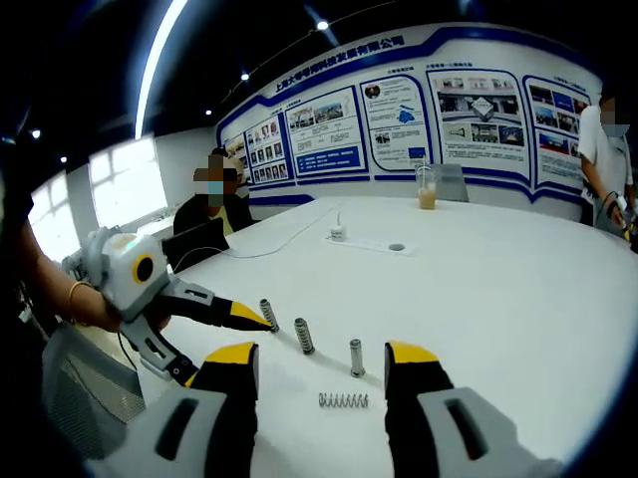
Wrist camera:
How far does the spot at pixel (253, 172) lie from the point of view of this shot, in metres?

3.591 m.

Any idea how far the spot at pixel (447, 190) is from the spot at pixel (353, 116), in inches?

53.3 in.

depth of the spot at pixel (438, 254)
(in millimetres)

432 mm.

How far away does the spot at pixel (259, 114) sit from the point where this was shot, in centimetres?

288.5 cm.

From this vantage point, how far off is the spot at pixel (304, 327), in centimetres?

23.4 cm.

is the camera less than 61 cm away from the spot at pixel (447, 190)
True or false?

False.

